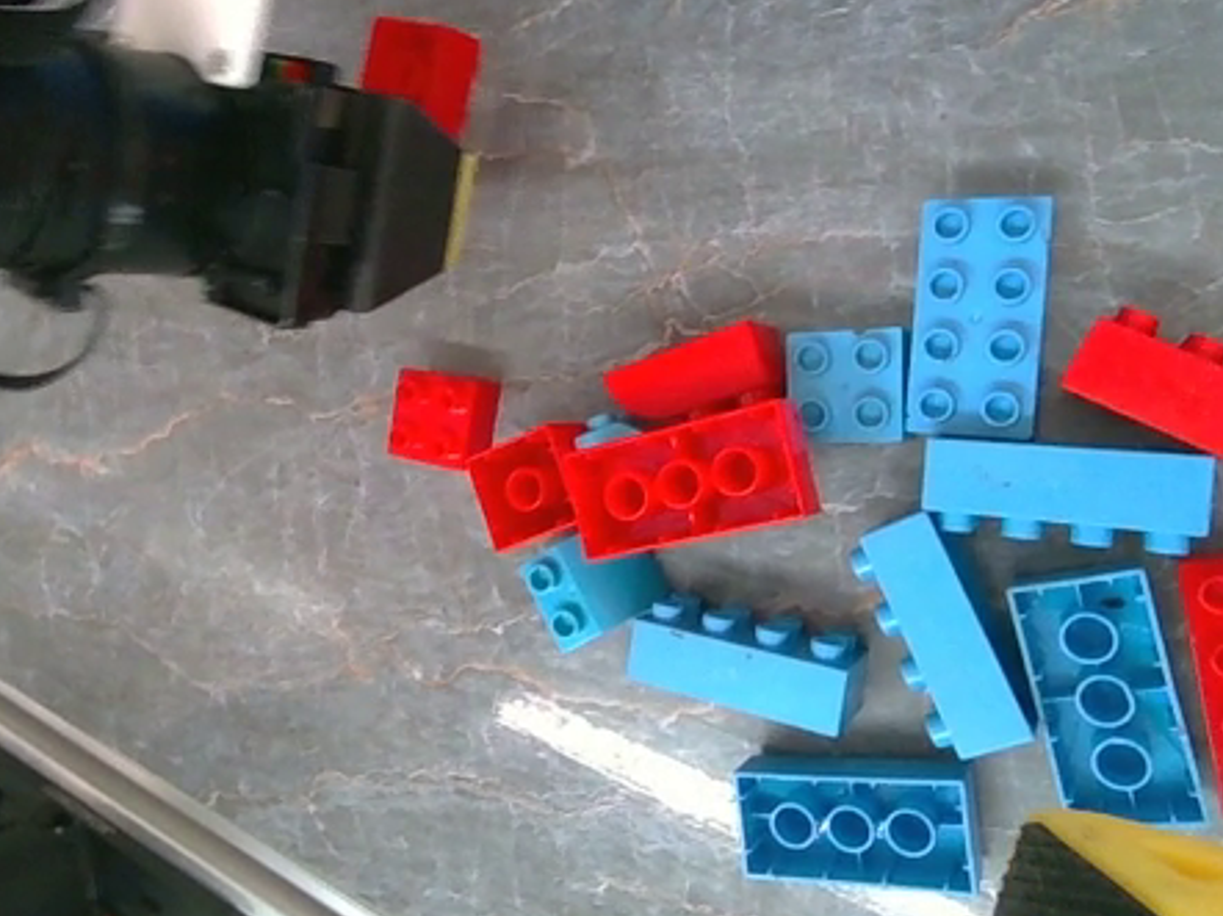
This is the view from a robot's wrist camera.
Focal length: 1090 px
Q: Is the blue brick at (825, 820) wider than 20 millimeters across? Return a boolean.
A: true
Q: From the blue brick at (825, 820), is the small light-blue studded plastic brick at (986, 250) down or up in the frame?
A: up
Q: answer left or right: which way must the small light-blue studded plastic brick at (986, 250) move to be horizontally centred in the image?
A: left
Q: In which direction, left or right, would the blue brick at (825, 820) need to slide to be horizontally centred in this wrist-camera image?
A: left
